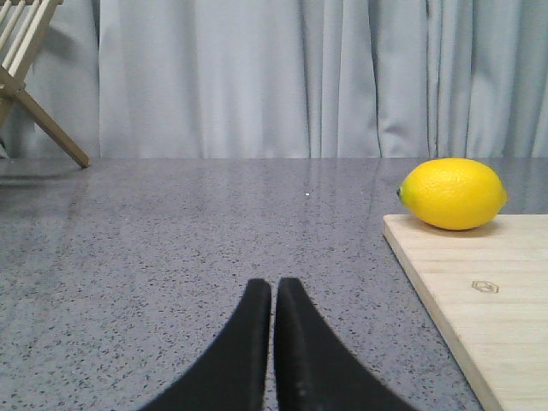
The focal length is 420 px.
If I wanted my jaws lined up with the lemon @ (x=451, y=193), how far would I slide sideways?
15.3 cm to the right, approximately.
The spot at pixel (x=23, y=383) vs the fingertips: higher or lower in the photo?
In the photo, the spot at pixel (x=23, y=383) appears lower than the fingertips.
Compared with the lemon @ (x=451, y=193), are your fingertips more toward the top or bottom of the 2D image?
The fingertips are nearer the bottom of the 2D image than the lemon @ (x=451, y=193).
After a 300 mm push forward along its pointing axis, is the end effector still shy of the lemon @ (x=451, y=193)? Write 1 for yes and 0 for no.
0
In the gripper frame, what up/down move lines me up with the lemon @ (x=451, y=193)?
It's 5.8 cm down.
